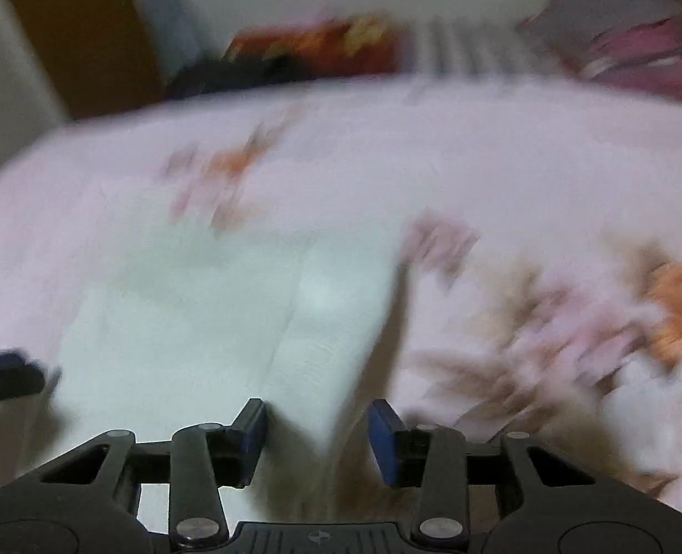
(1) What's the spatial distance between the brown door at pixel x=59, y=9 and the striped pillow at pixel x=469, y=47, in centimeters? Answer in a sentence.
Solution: A straight line from the brown door at pixel x=59, y=9 to the striped pillow at pixel x=469, y=47 would be 202 cm long.
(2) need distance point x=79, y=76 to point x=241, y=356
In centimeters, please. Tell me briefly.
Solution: Straight-line distance, point x=79, y=76 to point x=241, y=356: 243 cm.
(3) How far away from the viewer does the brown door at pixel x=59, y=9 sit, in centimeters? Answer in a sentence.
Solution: Measured from the camera, the brown door at pixel x=59, y=9 is 145 cm away.
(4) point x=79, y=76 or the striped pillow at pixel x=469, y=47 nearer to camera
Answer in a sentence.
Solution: Looking at point x=79, y=76 and the striped pillow at pixel x=469, y=47, the camera sits closer to the striped pillow at pixel x=469, y=47.
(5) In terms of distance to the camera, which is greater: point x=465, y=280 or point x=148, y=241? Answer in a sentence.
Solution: When point x=465, y=280 and point x=148, y=241 are compared by camera distance, the farther is point x=148, y=241.
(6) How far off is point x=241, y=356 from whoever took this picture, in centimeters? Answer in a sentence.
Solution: The estimated depth of point x=241, y=356 from the camera is 22 cm.
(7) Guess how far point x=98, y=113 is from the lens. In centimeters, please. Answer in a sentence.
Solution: By my estimate, point x=98, y=113 is 198 cm from the camera.
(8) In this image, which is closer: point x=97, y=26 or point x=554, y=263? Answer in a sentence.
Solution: Weighing point x=97, y=26 against point x=554, y=263 for camera distance, the nearer is point x=554, y=263.
